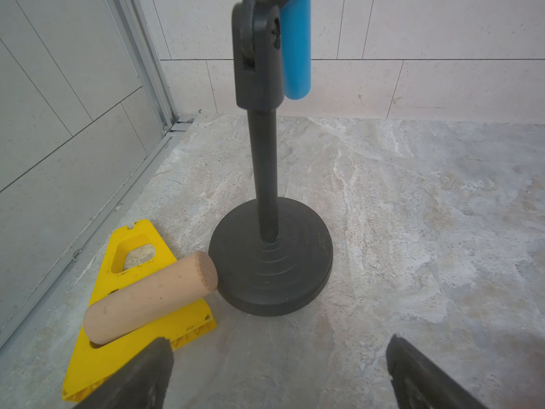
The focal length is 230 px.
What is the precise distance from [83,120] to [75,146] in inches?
1.31

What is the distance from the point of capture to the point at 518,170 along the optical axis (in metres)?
0.258

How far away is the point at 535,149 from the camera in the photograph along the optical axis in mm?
283

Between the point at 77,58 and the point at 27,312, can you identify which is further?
the point at 77,58

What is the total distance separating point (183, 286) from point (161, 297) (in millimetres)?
16

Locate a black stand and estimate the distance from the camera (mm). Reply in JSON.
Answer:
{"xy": [270, 270], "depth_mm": 175}

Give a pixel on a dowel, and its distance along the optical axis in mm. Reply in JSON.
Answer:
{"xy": [151, 297], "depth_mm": 146}

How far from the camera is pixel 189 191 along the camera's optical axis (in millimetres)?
270

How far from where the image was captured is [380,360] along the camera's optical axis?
5.70 inches

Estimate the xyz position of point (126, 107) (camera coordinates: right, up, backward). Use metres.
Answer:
(-0.217, 0.135, -0.354)

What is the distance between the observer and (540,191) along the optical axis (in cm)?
23.6

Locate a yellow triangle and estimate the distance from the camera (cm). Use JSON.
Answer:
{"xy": [105, 365], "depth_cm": 14.2}

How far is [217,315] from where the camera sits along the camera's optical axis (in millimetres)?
172

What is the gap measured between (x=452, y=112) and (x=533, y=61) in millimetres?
96

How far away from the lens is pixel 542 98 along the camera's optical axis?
12.83 inches

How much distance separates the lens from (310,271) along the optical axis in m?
0.177

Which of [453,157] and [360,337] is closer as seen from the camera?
[360,337]

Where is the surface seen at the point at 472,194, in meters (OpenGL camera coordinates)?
(0.215, 0.009, -0.238)

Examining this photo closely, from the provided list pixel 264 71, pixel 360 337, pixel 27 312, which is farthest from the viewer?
pixel 27 312

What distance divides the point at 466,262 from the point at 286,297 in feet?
0.517
